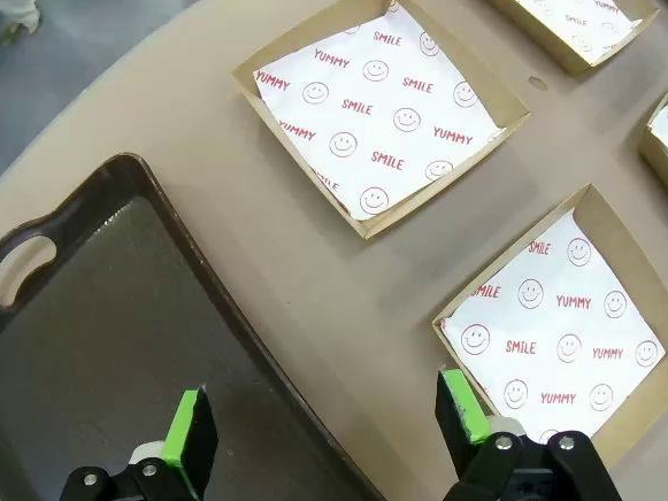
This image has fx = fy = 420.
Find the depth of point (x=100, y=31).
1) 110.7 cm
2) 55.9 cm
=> 1) 110.7 cm
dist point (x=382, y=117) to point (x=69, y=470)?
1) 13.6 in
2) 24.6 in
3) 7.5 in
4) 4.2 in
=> 1) 13.6 in
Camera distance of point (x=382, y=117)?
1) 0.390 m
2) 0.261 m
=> 2) 0.261 m
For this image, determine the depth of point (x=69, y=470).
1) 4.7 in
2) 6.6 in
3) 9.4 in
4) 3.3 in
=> 3) 9.4 in
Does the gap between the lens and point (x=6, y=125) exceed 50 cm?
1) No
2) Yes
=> 2) Yes
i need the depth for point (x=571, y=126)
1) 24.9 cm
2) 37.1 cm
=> 1) 24.9 cm
